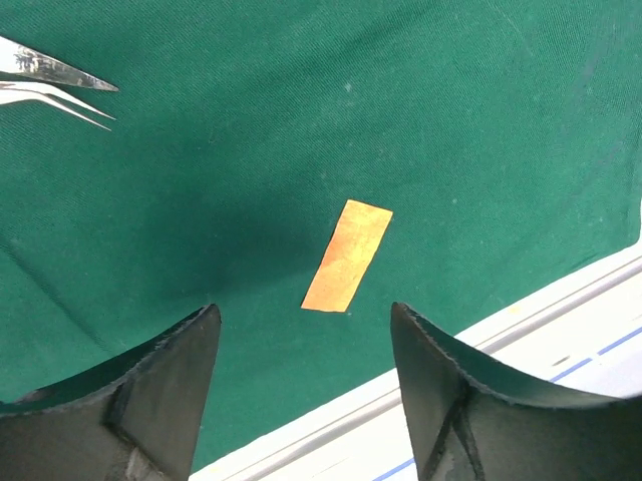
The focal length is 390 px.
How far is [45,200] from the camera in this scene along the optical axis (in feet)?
0.405

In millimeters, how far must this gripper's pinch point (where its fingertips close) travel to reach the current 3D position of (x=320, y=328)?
52

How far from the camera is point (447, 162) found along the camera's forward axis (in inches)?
6.79

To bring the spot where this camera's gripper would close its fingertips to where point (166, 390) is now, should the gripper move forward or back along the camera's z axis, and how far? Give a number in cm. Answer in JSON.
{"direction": "back", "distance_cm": 5.3}

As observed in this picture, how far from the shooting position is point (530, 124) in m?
0.178

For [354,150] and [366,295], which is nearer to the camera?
[354,150]

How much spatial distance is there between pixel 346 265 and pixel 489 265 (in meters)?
0.090

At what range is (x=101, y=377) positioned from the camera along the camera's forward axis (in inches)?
3.19

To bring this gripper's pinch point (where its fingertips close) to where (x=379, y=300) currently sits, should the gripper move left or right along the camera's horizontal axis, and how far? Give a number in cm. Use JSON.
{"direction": "right", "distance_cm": 3.5}

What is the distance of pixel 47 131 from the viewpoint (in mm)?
115

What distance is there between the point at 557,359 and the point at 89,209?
1.121 feet

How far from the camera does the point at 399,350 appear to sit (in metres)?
0.134

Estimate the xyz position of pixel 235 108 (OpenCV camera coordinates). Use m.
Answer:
(-0.031, -0.045, 0.130)

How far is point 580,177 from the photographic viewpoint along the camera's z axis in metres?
0.209

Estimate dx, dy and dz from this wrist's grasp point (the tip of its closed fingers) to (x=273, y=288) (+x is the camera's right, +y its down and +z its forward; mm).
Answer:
(-16, -5, 25)

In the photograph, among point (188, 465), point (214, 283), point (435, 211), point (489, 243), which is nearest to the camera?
point (188, 465)

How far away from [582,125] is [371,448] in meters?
0.243

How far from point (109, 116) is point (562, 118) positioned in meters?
0.190

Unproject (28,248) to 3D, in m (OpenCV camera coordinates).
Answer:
(-0.099, 0.001, 0.129)

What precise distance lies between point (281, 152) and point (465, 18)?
0.084 metres

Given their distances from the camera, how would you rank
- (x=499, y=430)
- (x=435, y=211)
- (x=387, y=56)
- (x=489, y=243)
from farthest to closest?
(x=489, y=243)
(x=435, y=211)
(x=387, y=56)
(x=499, y=430)

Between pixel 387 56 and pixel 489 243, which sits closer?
pixel 387 56

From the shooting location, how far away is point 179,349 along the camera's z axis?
104 millimetres

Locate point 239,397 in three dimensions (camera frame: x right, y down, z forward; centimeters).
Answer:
(-4.5, 7.9, 20.0)

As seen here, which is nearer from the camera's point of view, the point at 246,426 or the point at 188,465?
the point at 188,465

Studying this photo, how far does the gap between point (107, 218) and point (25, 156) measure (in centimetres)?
2.9

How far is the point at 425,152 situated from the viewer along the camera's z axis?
0.166 meters
